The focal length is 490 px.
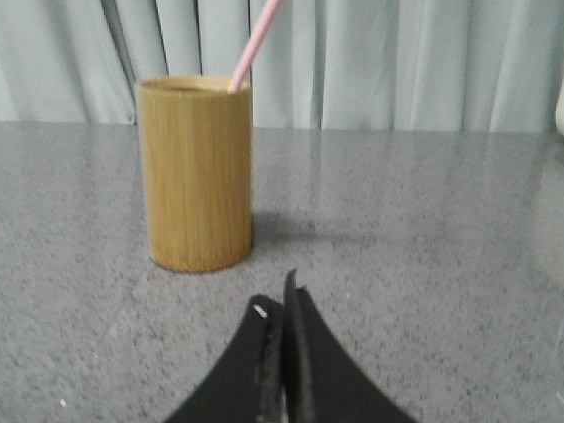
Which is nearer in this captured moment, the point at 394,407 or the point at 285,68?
the point at 394,407

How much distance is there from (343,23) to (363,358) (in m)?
0.538

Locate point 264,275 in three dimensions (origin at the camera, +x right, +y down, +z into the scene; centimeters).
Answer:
(-1.3, 4.7, 36.2)

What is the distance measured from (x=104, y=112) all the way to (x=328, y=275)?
56.9cm

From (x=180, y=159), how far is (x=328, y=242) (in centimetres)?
14.9

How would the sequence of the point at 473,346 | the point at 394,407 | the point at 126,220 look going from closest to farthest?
the point at 394,407, the point at 473,346, the point at 126,220

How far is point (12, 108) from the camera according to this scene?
2.583ft

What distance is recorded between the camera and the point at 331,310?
32.4 centimetres

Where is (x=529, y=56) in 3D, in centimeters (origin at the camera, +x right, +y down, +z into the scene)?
(34.9, -21.9, 70.1)

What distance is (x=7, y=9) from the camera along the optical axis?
71.9 centimetres

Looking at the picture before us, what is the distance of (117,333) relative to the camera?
29.9cm

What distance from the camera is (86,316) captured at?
314 millimetres

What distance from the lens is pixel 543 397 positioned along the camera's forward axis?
257mm

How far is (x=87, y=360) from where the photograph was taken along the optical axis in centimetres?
27.7

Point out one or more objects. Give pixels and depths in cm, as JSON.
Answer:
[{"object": "pale pink chopstick", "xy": [260, 26], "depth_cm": 31.7}, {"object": "yellow-brown bamboo cylinder", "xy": [196, 171], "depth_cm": 33.2}]

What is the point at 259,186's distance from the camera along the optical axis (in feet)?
1.750

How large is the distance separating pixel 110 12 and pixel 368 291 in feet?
1.953

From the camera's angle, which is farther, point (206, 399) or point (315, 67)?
point (315, 67)
